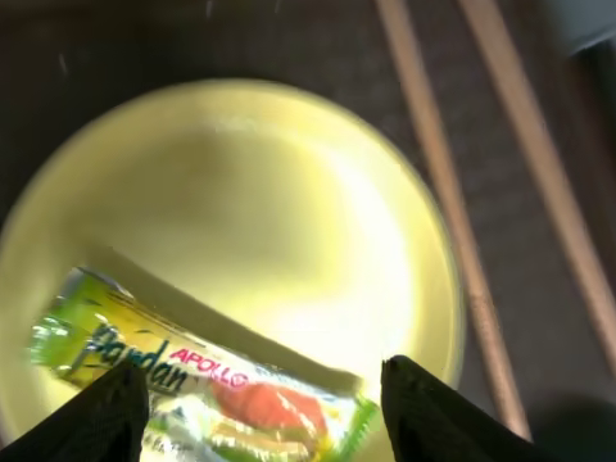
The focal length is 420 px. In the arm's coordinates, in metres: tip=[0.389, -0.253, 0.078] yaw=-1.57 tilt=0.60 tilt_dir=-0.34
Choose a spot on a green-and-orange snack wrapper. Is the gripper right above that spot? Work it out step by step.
Green-and-orange snack wrapper: at (193, 372)
Spot straight below the gripper: (213, 333)
Error right in the image ≈ -0.008 m
Error up in the image ≈ -0.014 m
Image right, in the arm's axes = (cos(yaw), sin(yaw)) = (cos(-1.57), sin(-1.57)) = (0.001, -1.000)
Image up, in the arm's axes = (-sin(yaw), cos(yaw)) = (1.000, 0.001)
Move = error right × image right + error up × image up = -0.008 × (0.001, -1.000) + (-0.014) × (1.000, 0.001) = (-0.014, 0.008) m
Target = tip + move = (0.389, -0.253) + (-0.014, 0.008) = (0.375, -0.245) m
Length of the move = √((-0.014)² + 0.008²) = 0.016 m
Lined up (within 0.02 m)? 0.016 < 0.02, so yes
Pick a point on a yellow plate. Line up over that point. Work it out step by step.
Yellow plate: at (231, 218)
Spot straight below the gripper: (213, 333)
Error right in the image ≈ 0.007 m
Error up in the image ≈ 0.048 m
Image right, in the arm's axes = (cos(yaw), sin(yaw)) = (cos(-1.57), sin(-1.57)) = (0.001, -1.000)
Image up, in the arm's axes = (-sin(yaw), cos(yaw)) = (1.000, 0.001)
Move = error right × image right + error up × image up = 0.007 × (0.001, -1.000) + 0.048 × (1.000, 0.001) = (0.048, -0.007) m
Target = tip + move = (0.389, -0.253) + (0.048, -0.007) = (0.437, -0.260) m
Length of the move = √(0.048² + (-0.007)²) = 0.049 m
Lined up already (within 0.02 m)? 0.049 ≥ 0.02, so no
